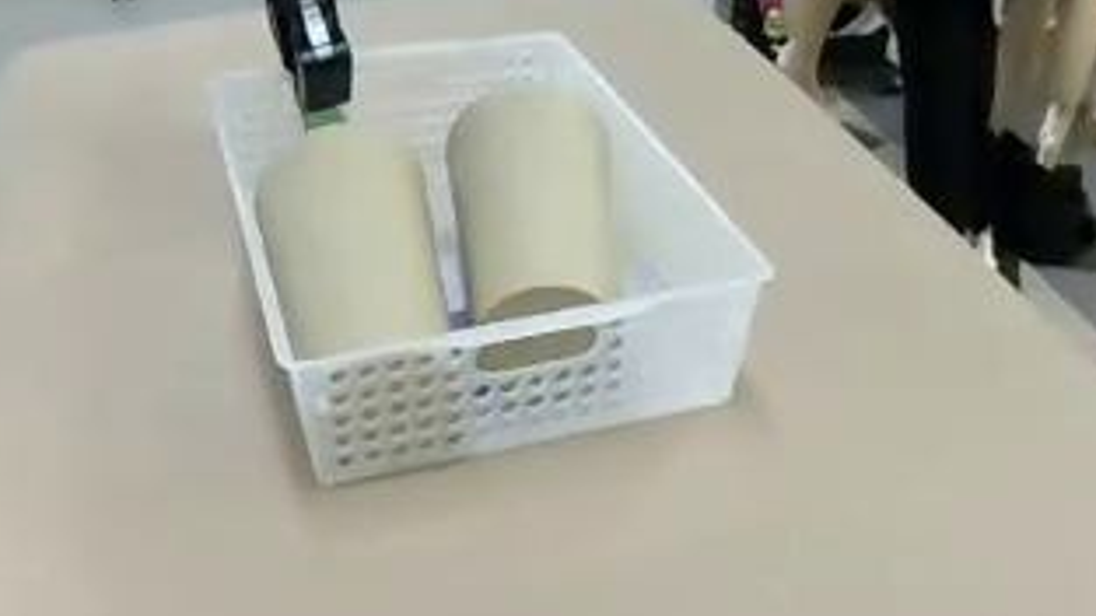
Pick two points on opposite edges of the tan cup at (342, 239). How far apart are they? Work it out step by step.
True size ≈ 7.3 cm
Edge pixels: (271, 253), (429, 223)
Apparent size = √((429 - 271)² + (253 - 223)²) = 161 px
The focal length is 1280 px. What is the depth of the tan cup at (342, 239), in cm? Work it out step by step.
Depth = focal length × true size / apparent size = 1280 × 7.3 / 161 = 58.0 cm
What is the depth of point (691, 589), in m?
0.48
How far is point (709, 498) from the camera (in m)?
0.52
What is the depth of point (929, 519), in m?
0.51
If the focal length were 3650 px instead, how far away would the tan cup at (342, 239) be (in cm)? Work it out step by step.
Depth = focal length × true size / apparent size = 3650 × 7.3 / 161 = 165.5 cm
